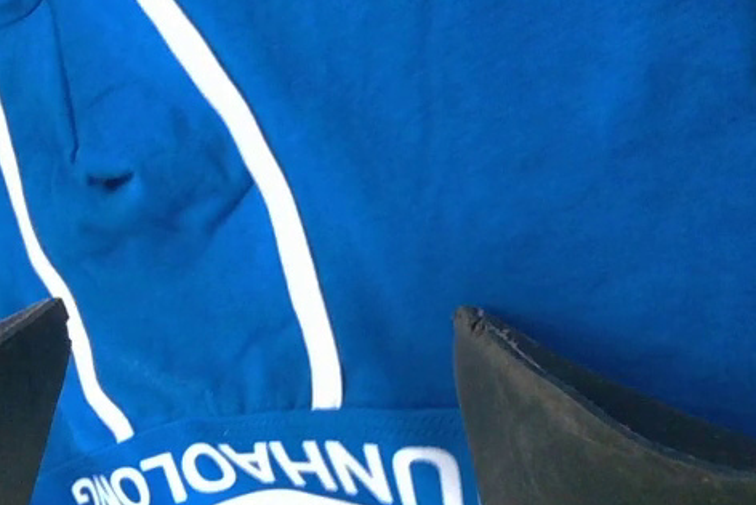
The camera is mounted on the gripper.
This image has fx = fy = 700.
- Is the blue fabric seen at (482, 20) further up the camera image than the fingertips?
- yes
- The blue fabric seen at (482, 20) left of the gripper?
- no
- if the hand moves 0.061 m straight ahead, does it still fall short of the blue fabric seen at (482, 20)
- no
